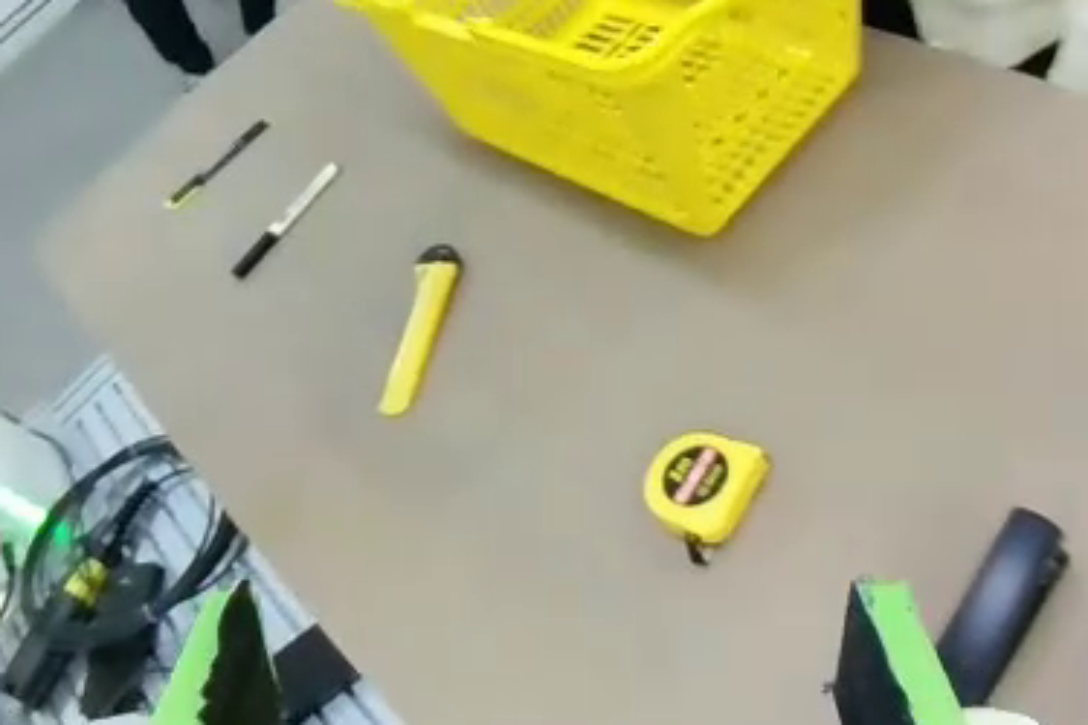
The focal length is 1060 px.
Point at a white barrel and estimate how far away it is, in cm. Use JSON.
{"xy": [285, 218], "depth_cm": 101.7}
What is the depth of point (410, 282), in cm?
87.2
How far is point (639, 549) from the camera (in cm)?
61.3
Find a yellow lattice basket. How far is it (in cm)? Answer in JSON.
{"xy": [613, 4], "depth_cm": 90.9}
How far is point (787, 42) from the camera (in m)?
0.64
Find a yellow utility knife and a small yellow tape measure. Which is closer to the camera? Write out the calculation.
Yellow utility knife: pixel (416, 326), depth ≈ 78.8 cm
Small yellow tape measure: pixel (703, 488), depth ≈ 57.0 cm
Compare the depths: 57.0 < 78.8
Closer: small yellow tape measure
